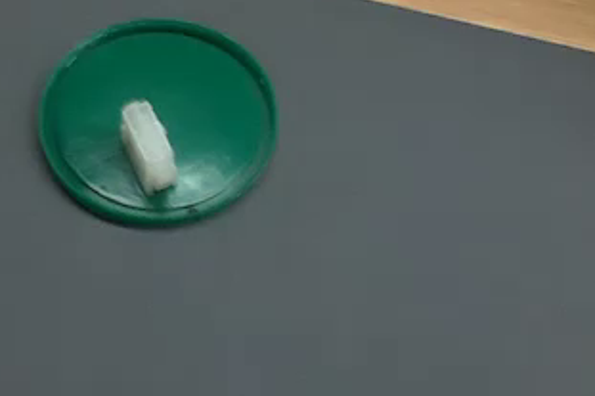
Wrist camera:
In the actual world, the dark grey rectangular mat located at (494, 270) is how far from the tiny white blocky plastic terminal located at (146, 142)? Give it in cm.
Approximately 13.2 cm.

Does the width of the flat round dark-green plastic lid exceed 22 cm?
No.

